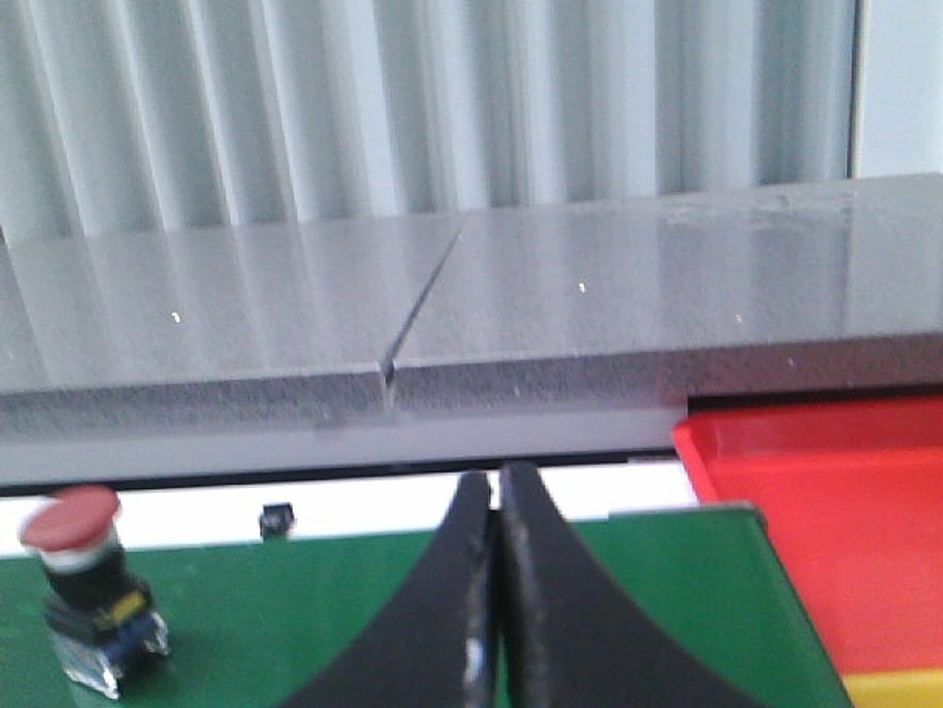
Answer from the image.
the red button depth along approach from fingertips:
14.9 centimetres
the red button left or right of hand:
left
